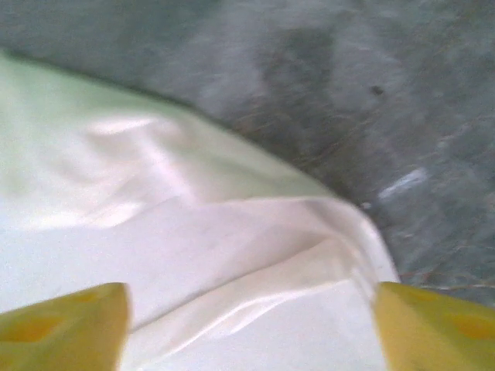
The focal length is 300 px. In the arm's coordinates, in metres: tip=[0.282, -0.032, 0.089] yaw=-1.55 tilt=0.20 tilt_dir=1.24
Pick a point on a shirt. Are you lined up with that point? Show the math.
Shirt: pixel (232, 239)
Going straight down, the gripper lands at: (278, 197)
Offset right in the picture ≈ -0.026 m
Offset up in the picture ≈ -0.029 m
Picture right, in the arm's axes = (cos(yaw), sin(yaw)) = (cos(-1.55), sin(-1.55)) = (0.021, -1.000)
Picture up, in the arm's axes = (-sin(yaw), cos(yaw)) = (1.000, 0.021)
Move = offset right × picture right + offset up × picture up = -0.026 × (0.021, -1.000) + (-0.029) × (1.000, 0.021) = (-0.030, 0.025) m
Goal = tip + move = (0.282, -0.032) + (-0.030, 0.025) = (0.252, -0.007) m
Distance to move = √((-0.030)² + 0.025²) = 0.039 m
Lined up (within 0.02 m)? 0.039 ≥ 0.02, so no
